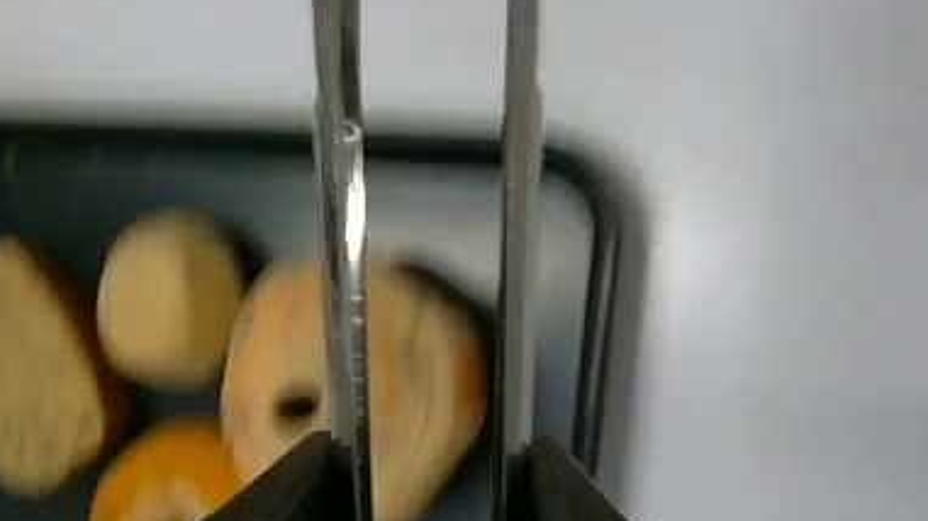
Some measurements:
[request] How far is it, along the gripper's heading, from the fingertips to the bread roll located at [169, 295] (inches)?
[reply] Approximately 6.9 in.
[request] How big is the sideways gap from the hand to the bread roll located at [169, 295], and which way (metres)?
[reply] Left by 0.116 m.
